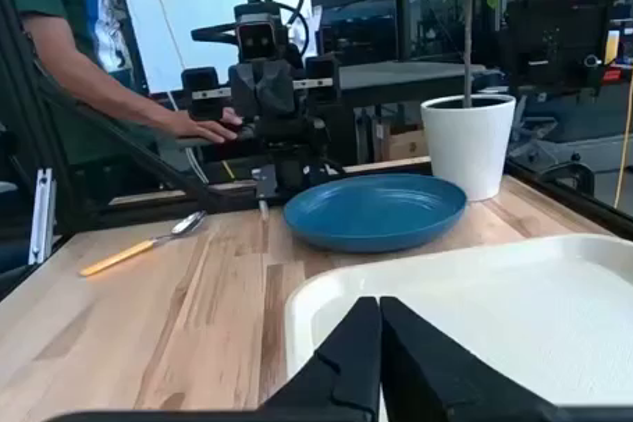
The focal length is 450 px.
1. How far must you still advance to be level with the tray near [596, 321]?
23.1cm in the pointing direction.
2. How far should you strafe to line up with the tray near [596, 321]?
I'd say 20.3cm right.
